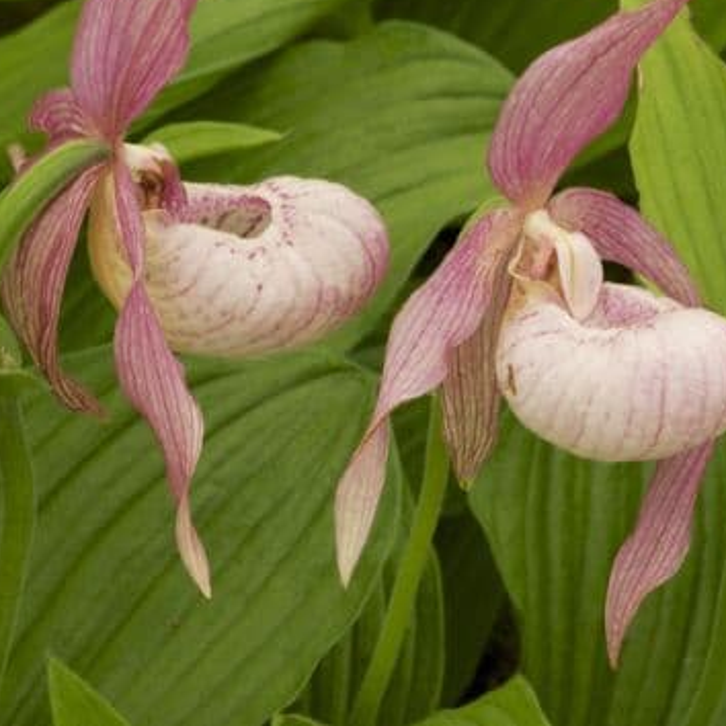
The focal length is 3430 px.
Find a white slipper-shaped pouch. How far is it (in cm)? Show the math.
Position in the image: (249, 263)
Edge pixels: (93, 269), (386, 257)
Size in pixels = sqrt((386 - 93)^2 + (269 - 257)^2) = 293 px
Real size ≈ 4.7 cm
Depth = focal length * real size / size in pixels = 3430 * 4.7 / 293 = 55.0 cm
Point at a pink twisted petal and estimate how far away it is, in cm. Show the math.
Position in the image: (156, 380)
Edge pixels: (115, 158), (206, 593)
Size in pixels = sqrt((206 - 115)^2 + (593 - 158)^2) = 444 px
Real size ≈ 7.0 cm
Depth = focal length * real size / size in pixels = 3430 * 7.0 / 444 = 54.1 cm
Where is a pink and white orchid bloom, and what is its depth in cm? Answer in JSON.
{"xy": [558, 300], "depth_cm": 54.8}
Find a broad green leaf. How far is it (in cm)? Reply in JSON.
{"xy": [42, 52], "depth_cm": 72.7}
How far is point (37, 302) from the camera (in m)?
0.565
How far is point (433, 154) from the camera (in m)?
0.694
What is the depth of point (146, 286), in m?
0.549
